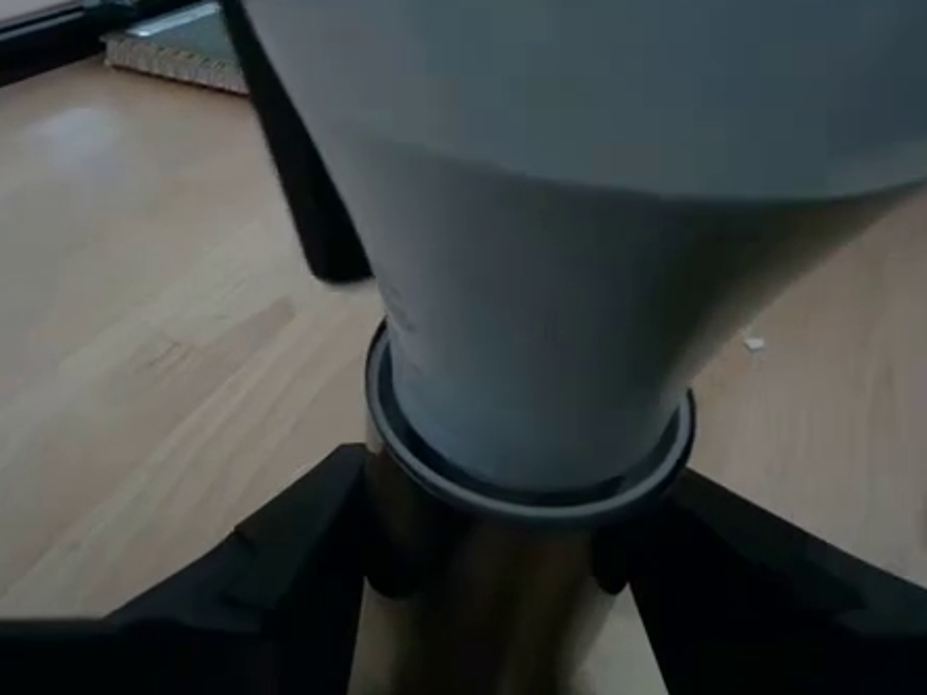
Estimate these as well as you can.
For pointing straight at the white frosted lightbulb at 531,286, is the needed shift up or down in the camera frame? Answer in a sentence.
Aiming the end effector at the white frosted lightbulb at 531,286 requires, in the camera image, a move up.

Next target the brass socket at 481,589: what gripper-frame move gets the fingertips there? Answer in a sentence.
The hand-frame displacement from the fingertips to the brass socket at 481,589 is 4 mm to the left, 1 mm down and 27 mm back.

